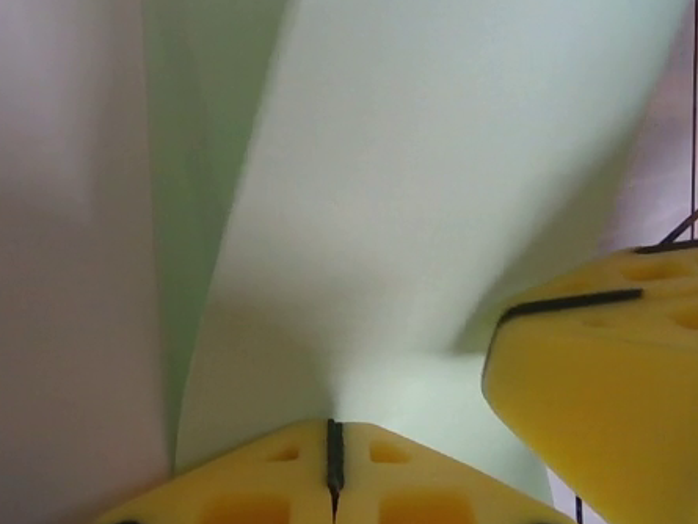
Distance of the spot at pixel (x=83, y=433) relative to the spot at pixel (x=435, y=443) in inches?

Straight line: 2.8 inches.

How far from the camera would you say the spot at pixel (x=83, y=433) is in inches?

About 2.8 inches from the camera.

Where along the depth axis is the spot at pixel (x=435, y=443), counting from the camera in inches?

Somewhere near 4.7 inches.

